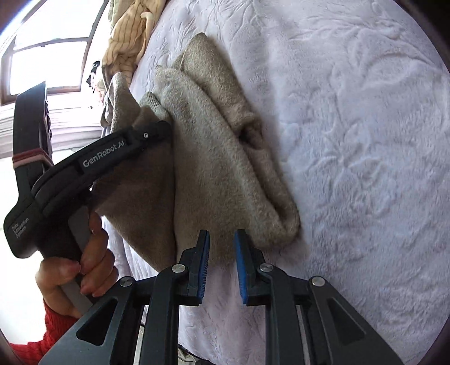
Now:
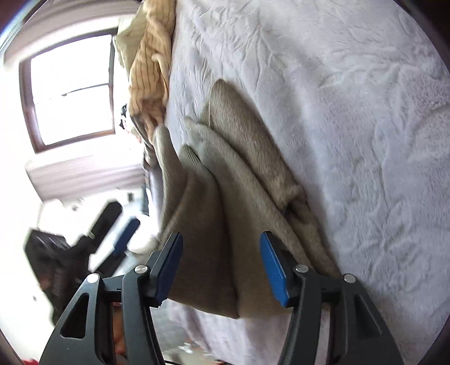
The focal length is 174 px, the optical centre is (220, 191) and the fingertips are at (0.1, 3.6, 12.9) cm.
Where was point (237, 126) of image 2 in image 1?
[207, 66]
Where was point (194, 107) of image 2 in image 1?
[167, 59]
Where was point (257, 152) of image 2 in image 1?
[220, 85]
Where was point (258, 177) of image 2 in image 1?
[217, 104]
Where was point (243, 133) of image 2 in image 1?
[211, 71]
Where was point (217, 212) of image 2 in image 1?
[165, 149]
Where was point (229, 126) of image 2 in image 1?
[199, 67]
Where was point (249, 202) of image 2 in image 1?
[202, 128]
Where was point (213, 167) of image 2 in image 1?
[173, 106]
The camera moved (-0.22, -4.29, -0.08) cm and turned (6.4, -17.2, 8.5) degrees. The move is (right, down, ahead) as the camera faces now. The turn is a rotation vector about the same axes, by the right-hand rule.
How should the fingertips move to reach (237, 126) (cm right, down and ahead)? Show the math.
Match in image 1: (207, 66)
Lens distortion: too large to triangulate
Depth by eye ≈ 14.0 cm
Right of the camera ≈ 1.4 cm
Down from the camera ≈ -5.5 cm
Offset = (right, down, depth) - fingertips = (1.4, -5.5, 14.0) - (0.1, 3.6, 12.9) = (1.3, -9.1, 1.1) cm
Between the fingers? no
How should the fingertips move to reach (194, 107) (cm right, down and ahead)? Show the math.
Match in image 1: (167, 59)
Lens distortion: too large to triangulate
Depth by eye ≈ 24.2 cm
Right of the camera ≈ -4.1 cm
Down from the camera ≈ -12.9 cm
Offset = (right, down, depth) - fingertips = (-4.1, -12.9, 24.2) - (0.1, 3.6, 12.9) = (-4.2, -16.5, 11.3) cm
Between the fingers? no
